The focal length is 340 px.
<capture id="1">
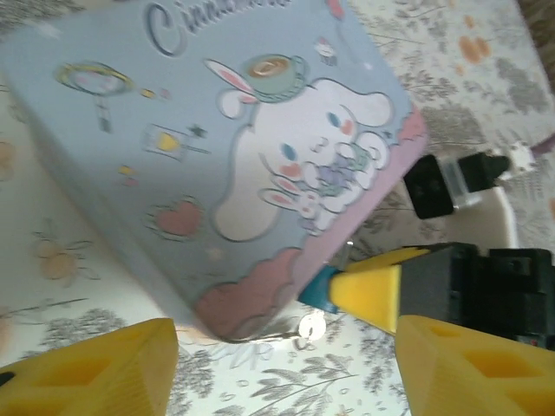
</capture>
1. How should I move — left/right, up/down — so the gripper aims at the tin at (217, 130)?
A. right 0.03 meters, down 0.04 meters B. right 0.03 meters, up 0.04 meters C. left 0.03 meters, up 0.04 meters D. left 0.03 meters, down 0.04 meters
C.
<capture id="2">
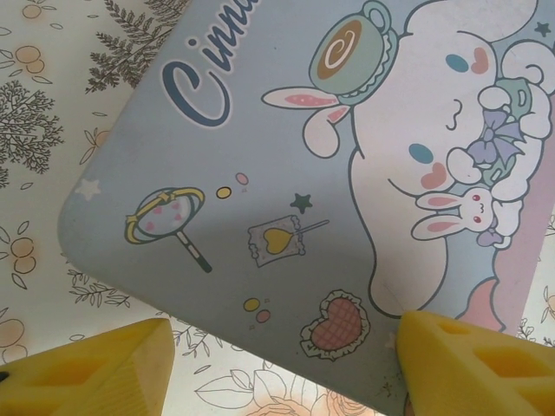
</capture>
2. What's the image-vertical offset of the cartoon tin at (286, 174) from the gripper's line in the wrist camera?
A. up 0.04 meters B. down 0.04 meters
A.
